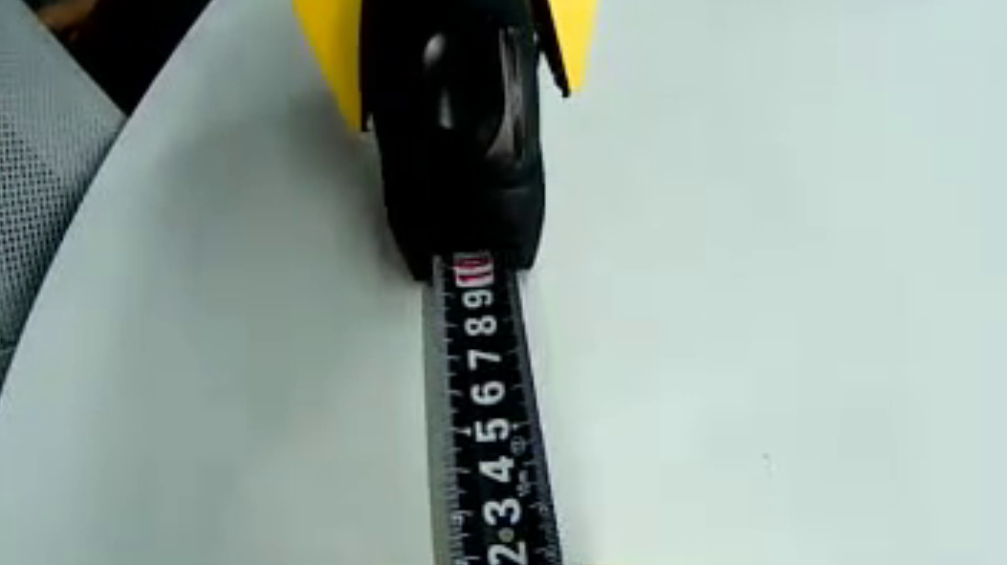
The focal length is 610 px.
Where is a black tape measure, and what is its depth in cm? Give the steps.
Pixel: (497, 491)
Endpoints: (444, 461), (543, 449)
Size in the image = sqrt((543 - 444)**2 + (461 - 449)**2) = 100 px
Real size ~ 2.3 cm
Depth = focal length * real size / size in the image = 610 * 2.3 / 100 = 14.0 cm
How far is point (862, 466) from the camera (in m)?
0.14
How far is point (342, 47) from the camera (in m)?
0.16
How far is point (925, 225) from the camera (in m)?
0.19
